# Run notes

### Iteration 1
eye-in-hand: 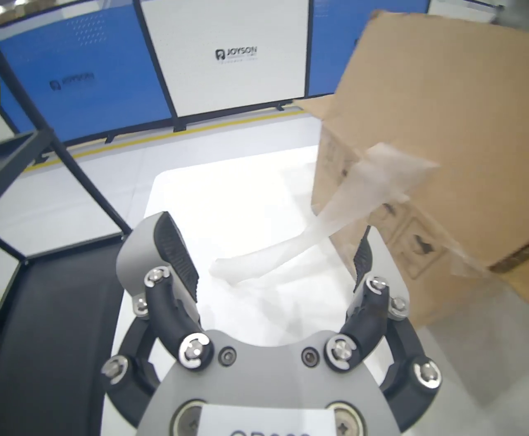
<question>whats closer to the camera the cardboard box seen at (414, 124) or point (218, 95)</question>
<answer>the cardboard box seen at (414, 124)</answer>
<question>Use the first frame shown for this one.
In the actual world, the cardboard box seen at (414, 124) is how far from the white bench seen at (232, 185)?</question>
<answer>~0.34 metres</answer>
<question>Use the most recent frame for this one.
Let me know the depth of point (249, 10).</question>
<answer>~1.63 metres</answer>

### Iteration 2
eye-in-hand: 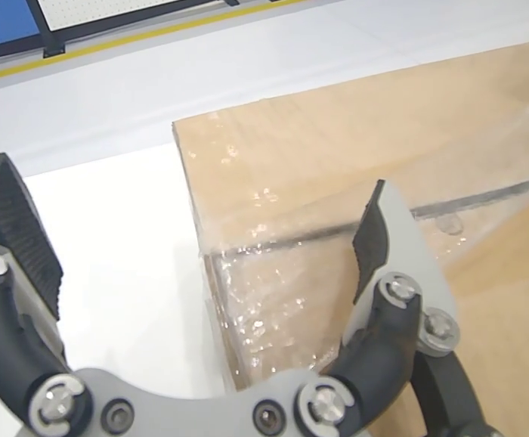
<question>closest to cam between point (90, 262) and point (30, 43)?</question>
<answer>point (90, 262)</answer>
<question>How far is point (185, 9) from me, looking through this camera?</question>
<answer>~2.12 metres</answer>
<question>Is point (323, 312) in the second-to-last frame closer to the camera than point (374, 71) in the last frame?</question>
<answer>yes</answer>
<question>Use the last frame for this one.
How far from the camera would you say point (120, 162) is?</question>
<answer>~0.43 metres</answer>
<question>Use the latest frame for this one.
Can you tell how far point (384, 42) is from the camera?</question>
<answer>~1.83 metres</answer>
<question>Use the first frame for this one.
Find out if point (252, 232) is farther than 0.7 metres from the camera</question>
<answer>no</answer>
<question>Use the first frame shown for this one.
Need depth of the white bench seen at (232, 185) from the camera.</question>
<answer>~0.44 metres</answer>
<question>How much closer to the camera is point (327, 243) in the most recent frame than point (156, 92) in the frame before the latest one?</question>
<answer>1.67 metres</answer>
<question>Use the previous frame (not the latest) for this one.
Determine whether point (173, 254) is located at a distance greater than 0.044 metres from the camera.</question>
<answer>yes</answer>
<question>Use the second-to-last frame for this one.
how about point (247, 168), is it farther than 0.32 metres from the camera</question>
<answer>yes</answer>
